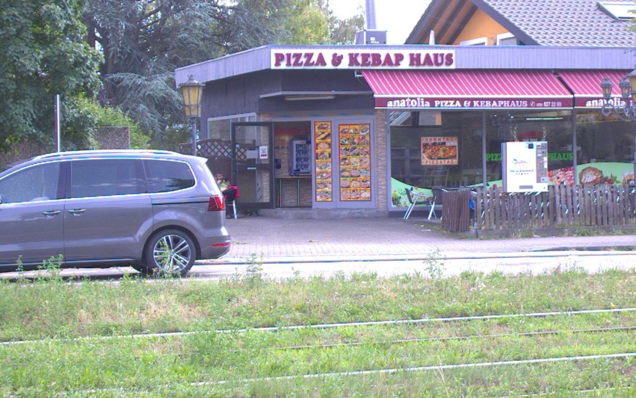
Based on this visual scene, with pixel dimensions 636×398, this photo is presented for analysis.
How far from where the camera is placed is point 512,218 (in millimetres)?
32027

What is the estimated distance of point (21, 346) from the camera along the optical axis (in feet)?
42.1

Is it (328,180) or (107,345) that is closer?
(107,345)

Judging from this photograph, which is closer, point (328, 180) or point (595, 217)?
point (595, 217)

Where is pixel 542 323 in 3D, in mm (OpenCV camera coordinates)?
(2066, 1130, 14376)

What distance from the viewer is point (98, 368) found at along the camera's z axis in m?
10.6

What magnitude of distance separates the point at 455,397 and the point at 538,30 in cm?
3567

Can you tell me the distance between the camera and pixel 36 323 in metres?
13.8

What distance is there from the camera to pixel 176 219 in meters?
20.8

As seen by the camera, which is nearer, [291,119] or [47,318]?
[47,318]

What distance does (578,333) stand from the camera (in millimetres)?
13104

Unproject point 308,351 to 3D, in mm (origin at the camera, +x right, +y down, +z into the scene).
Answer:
(-72, 1173, 12144)

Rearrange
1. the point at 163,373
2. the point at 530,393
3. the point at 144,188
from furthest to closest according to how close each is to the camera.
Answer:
the point at 144,188, the point at 163,373, the point at 530,393

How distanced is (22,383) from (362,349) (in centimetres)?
282

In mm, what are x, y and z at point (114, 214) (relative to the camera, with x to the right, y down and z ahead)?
(-2658, 203, 20575)

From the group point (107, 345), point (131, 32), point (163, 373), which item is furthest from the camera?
point (131, 32)

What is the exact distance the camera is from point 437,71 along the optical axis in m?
35.6

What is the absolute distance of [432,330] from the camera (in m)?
13.4

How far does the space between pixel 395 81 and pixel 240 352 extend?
24.0m

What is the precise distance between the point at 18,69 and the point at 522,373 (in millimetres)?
21720

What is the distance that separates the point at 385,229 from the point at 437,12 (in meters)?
18.9

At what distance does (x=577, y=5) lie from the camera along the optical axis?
4689 cm

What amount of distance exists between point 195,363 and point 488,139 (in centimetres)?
3208
